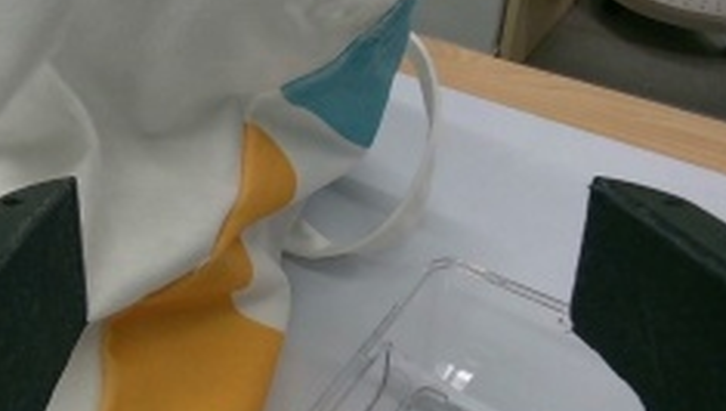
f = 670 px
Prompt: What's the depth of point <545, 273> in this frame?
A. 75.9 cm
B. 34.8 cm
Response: B.

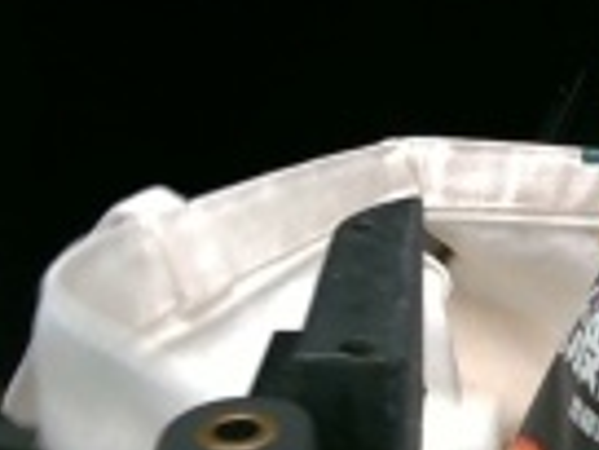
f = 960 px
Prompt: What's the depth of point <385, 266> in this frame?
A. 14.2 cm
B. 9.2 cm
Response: B.

